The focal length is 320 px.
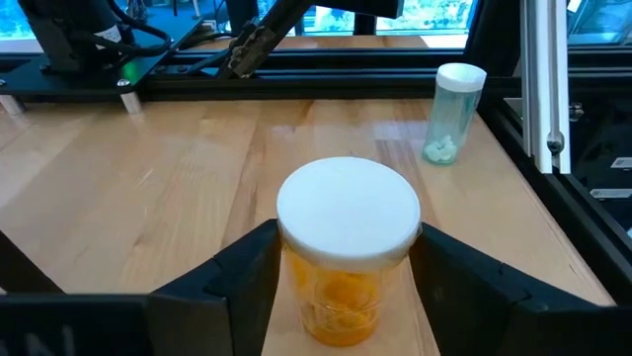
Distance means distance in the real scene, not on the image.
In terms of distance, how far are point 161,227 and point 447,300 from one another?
0.158 meters

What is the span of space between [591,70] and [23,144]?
1.579ft

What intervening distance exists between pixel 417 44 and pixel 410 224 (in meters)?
0.359

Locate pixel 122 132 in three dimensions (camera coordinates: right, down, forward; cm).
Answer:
(-15.9, -3.9, 25.7)

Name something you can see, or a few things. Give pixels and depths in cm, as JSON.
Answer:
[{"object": "orange bottle", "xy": [348, 251], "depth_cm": 8.8}]

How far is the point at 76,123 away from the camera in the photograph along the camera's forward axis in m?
0.269

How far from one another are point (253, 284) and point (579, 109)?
0.362 m

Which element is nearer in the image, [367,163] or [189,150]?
[367,163]

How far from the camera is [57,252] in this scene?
168mm

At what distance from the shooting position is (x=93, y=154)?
0.234m

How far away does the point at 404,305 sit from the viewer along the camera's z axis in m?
0.144

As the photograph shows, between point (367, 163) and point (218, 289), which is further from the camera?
point (367, 163)

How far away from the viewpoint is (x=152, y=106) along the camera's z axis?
0.948 feet

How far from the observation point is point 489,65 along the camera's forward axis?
0.273 meters

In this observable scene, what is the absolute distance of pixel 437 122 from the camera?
0.668 ft

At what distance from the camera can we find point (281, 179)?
211mm

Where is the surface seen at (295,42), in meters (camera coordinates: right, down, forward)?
(-0.029, -0.172, 0.396)

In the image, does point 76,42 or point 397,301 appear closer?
point 397,301
